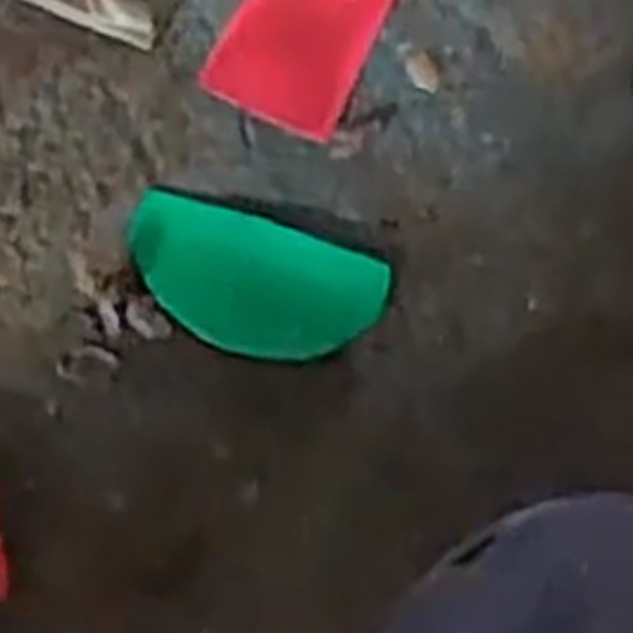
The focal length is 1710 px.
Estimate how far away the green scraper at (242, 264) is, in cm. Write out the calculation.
Endpoints: (128, 226), (382, 317)
True size ≈ 8.8 cm
Size in pixels = √((382 - 128)² + (317 - 226)²) = 270 px
Depth = focal length × true size / size in pixels = 1710 × 8.8 / 270 = 55.7 cm
